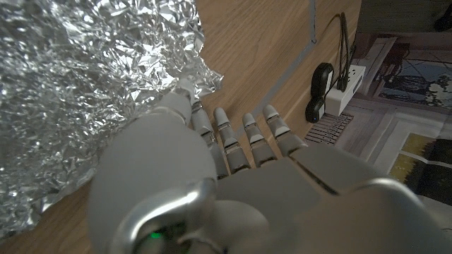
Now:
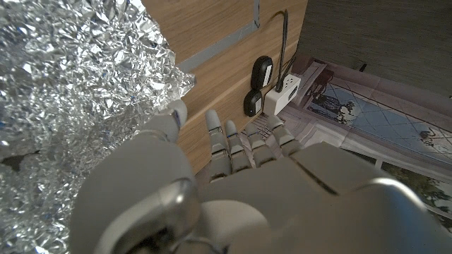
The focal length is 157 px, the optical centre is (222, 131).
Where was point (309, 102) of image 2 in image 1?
[381, 88]
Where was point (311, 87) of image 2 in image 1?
[379, 69]
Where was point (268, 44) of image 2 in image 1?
[325, 50]
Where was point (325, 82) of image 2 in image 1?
[399, 60]
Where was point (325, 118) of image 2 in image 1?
[407, 104]
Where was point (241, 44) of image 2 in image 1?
[300, 66]
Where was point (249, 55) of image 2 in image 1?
[308, 70]
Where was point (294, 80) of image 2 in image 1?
[358, 70]
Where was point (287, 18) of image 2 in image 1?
[343, 18]
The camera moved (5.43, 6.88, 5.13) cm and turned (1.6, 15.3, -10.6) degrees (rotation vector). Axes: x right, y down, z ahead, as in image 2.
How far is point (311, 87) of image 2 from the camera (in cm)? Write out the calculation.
Match in image 1: (379, 69)
Lens distortion: small, but non-square pixels can throw off triangulation
Depth by eye ≈ 60.2 cm
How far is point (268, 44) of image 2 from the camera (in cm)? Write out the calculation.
Match in image 1: (325, 50)
Lens distortion: small, but non-square pixels can throw off triangulation
Depth by eye ≈ 38.7 cm
